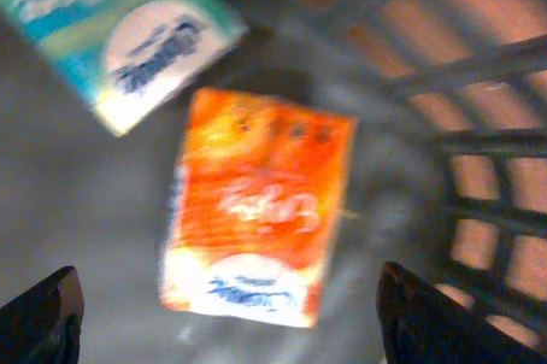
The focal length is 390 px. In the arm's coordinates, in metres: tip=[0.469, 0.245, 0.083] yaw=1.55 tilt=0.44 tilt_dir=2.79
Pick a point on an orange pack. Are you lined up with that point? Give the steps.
Orange pack: at (256, 207)
Going straight down, the gripper lands at: (215, 247)
Offset right in the image ≈ 0.014 m
Offset up in the image ≈ 0.013 m
Image right, in the arm's axes = (cos(yaw), sin(yaw)) = (cos(1.55), sin(1.55)) = (0.021, 1.000)
Image up, in the arm's axes = (-sin(yaw), cos(yaw)) = (-1.000, 0.021)
Move = offset right × image right + offset up × image up = 0.014 × (0.021, 1.000) + 0.013 × (-1.000, 0.021) = (-0.013, 0.014) m
Target = tip + move = (0.469, 0.245) + (-0.013, 0.014) = (0.456, 0.259) m
Length of the move = √((-0.013)² + 0.014²) = 0.019 m
Lined up (within 0.02 m)? 0.019 < 0.02, so yes
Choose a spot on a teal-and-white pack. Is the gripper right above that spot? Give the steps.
Teal-and-white pack: at (93, 15)
Going straight down, the gripper lands at: (215, 247)
Offset right in the image ≈ -0.035 m
Offset up in the image ≈ 0.070 m
Image right, in the arm's axes = (cos(yaw), sin(yaw)) = (cos(1.55), sin(1.55)) = (0.021, 1.000)
Image up, in the arm's axes = (-sin(yaw), cos(yaw)) = (-1.000, 0.021)
Move = offset right × image right + offset up × image up = -0.035 × (0.021, 1.000) + 0.070 × (-1.000, 0.021) = (-0.071, -0.034) m
Target = tip + move = (0.469, 0.245) + (-0.071, -0.034) = (0.398, 0.211) m
Length of the move = √((-0.071)² + (-0.034)²) = 0.079 m
Lined up (within 0.02 m)? 0.079 ≥ 0.02, so no
